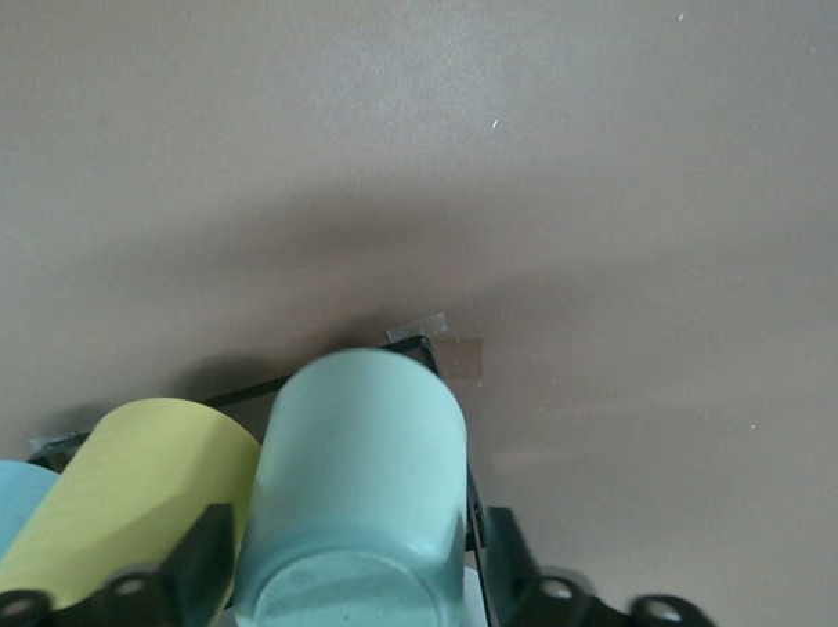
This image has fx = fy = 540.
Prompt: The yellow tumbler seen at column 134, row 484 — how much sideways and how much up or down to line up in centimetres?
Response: You'd go 7.0 centimeters left and 1.4 centimeters up.

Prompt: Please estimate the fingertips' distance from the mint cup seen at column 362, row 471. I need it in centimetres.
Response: The gap is 3.3 centimeters.

